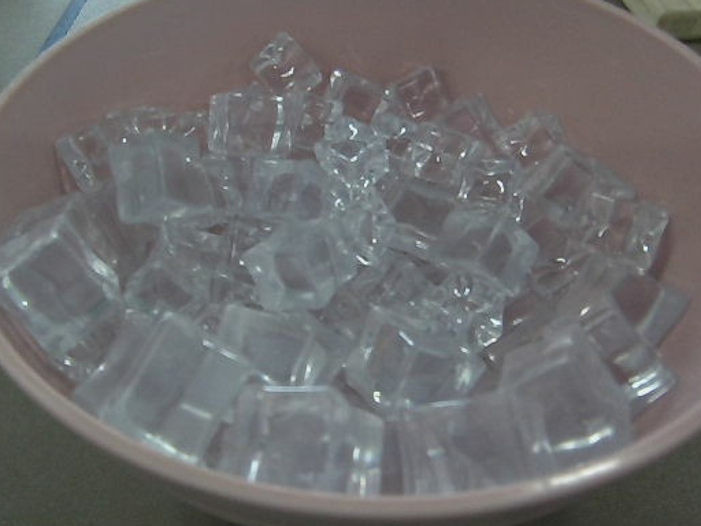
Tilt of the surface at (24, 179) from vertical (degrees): 14
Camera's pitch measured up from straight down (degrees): 42
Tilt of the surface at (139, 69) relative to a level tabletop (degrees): 76
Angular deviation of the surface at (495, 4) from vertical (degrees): 17
